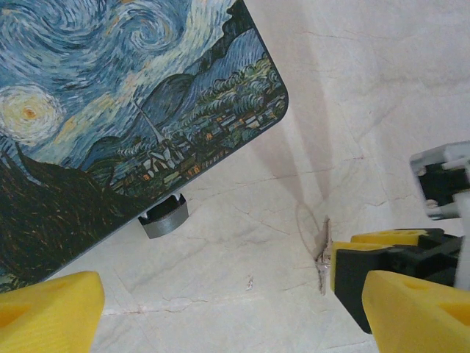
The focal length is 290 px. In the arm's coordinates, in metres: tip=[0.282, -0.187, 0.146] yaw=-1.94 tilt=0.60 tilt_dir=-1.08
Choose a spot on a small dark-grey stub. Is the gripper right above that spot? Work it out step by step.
Small dark-grey stub: pixel (162, 217)
Where the gripper would land: (165, 229)
Gap right in the image ≈ -0.004 m
Gap up in the image ≈ 0.009 m
Image right, in the arm's axes = (cos(yaw), sin(yaw)) = (cos(-1.94), sin(-1.94)) = (-0.361, -0.933)
Image up, in the arm's axes = (-sin(yaw), cos(yaw)) = (0.933, -0.361)
Move = gap right * image right + gap up * image up = -0.004 * (-0.361, -0.933) + 0.009 * (0.933, -0.361) = (0.010, 0.000) m
New position = tip + move = (0.282, -0.187) + (0.010, 0.000) = (0.292, -0.187) m
Distance to move = sqrt(0.010^2 + 0.000^2) = 0.010 m
Lined up (within 0.02 m)? 0.010 < 0.02, so yes
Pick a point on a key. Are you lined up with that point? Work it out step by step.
Key: pixel (323, 254)
Where the gripper would land: (165, 229)
Gap right in the image ≈ 0.148 m
Gap up in the image ≈ -0.039 m
Image right, in the arm's axes = (cos(yaw), sin(yaw)) = (cos(-1.94), sin(-1.94)) = (-0.361, -0.933)
Image up, in the arm's axes = (-sin(yaw), cos(yaw)) = (0.933, -0.361)
Move = gap right * image right + gap up * image up = 0.148 * (-0.361, -0.933) + (-0.039) * (0.933, -0.361) = (-0.090, -0.124) m
New position = tip + move = (0.282, -0.187) + (-0.090, -0.124) = (0.192, -0.311) m
Distance to move = sqrt((-0.090)^2 + (-0.124)^2) = 0.153 m
Lined up (within 0.02 m)? 0.153 >= 0.02, so no
